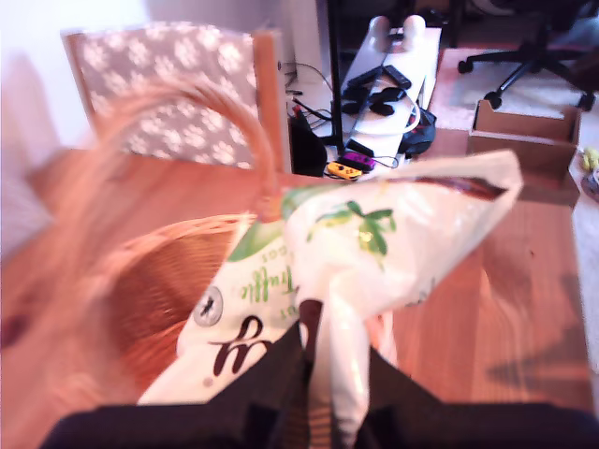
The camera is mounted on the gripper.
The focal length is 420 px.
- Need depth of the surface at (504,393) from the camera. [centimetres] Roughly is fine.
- 31 cm
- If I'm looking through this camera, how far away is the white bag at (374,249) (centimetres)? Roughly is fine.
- 11 cm
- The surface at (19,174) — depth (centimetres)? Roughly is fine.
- 62 cm
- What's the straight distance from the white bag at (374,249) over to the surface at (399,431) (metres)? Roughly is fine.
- 0.06 m
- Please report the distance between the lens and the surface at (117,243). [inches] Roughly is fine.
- 19 in
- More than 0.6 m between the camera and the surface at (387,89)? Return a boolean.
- true
